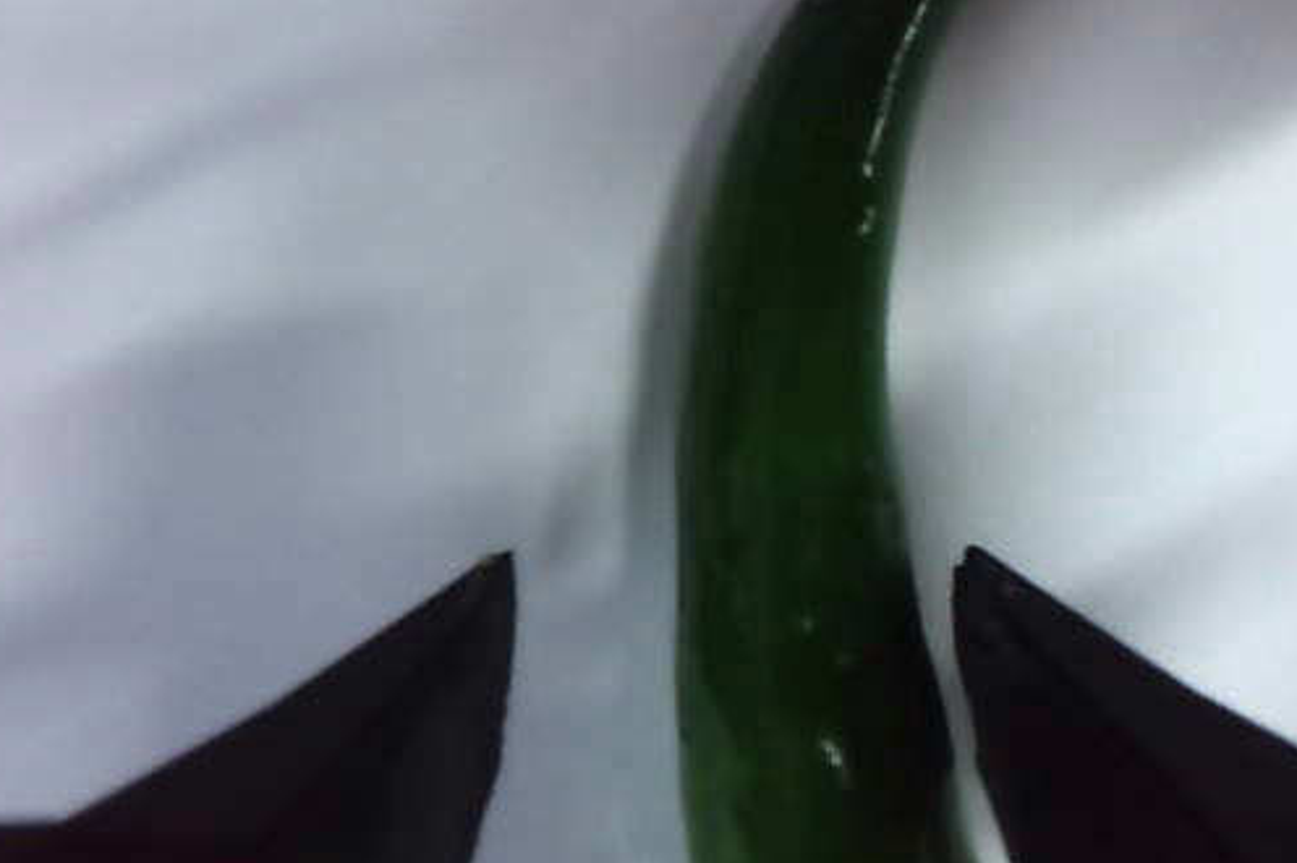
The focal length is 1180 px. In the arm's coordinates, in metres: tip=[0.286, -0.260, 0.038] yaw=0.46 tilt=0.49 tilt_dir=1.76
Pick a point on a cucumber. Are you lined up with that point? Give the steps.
Cucumber: at (796, 482)
Going straight down, the gripper lands at: (735, 592)
Offset right in the image ≈ 0.005 m
Offset up in the image ≈ 0.012 m
Image right, in the arm's axes = (cos(yaw), sin(yaw)) = (cos(0.46), sin(0.46)) = (0.896, 0.444)
Image up, in the arm's axes = (-sin(yaw), cos(yaw)) = (-0.444, 0.896)
Move = offset right × image right + offset up × image up = 0.005 × (0.896, 0.444) + 0.012 × (-0.444, 0.896) = (-0.001, 0.013) m
New position = tip + move = (0.286, -0.260) + (-0.001, 0.013) = (0.285, -0.247) m
Length of the move = √((-0.001)² + 0.013²) = 0.013 m
Lined up (within 0.02 m)? 0.013 < 0.02, so yes
